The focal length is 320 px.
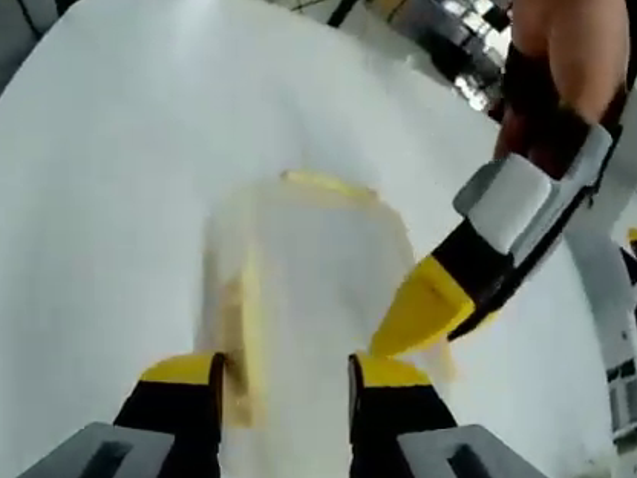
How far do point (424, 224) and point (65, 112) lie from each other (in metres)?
0.356

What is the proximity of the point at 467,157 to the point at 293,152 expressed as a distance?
39.3 cm

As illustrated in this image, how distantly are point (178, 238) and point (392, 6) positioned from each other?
17.146ft

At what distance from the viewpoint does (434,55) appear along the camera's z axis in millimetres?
4114

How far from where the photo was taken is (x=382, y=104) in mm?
439

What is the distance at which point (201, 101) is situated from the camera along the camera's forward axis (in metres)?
0.256

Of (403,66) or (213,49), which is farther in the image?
(403,66)

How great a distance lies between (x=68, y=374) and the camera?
4.63 inches

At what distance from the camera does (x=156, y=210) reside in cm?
18.9

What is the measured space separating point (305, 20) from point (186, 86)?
0.366 meters

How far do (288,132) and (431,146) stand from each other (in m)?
0.262

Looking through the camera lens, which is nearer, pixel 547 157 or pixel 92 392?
pixel 547 157

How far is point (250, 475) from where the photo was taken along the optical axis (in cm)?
14.3

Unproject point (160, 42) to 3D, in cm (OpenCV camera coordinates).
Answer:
(-16.5, -20.9, 26.8)

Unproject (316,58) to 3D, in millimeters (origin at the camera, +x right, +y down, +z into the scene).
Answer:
(2, -257, 415)

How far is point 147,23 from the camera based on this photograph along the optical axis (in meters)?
0.275

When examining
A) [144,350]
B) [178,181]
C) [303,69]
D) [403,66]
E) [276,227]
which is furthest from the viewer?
[403,66]

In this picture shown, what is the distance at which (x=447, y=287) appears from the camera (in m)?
0.115

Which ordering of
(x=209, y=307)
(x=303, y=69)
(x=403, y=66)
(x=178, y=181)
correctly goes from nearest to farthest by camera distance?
(x=209, y=307) → (x=178, y=181) → (x=303, y=69) → (x=403, y=66)

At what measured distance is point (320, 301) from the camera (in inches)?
8.81

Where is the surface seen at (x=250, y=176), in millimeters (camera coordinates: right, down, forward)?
(-52, -48, 243)

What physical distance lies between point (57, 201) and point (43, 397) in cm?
11.8

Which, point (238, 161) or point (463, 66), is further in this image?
point (463, 66)
